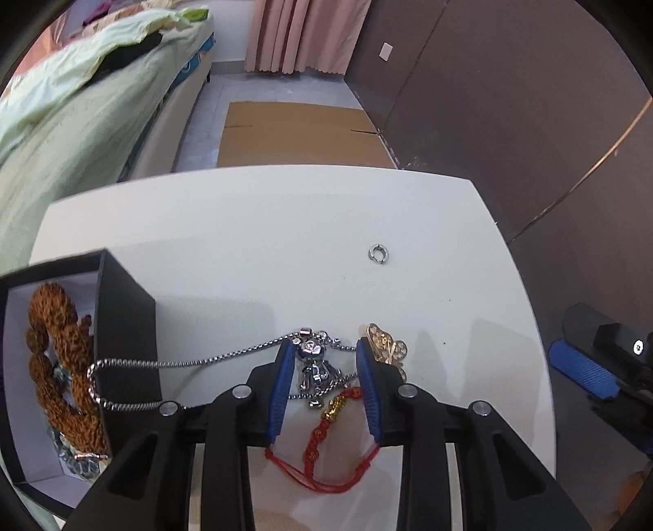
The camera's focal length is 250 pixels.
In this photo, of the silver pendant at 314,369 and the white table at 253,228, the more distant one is the white table.
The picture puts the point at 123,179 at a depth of 31.3 centimeters.
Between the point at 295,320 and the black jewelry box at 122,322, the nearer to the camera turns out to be the black jewelry box at 122,322.
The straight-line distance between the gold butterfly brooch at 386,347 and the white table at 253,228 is 10.8 centimeters.
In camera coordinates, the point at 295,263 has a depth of 14.9 centimeters.
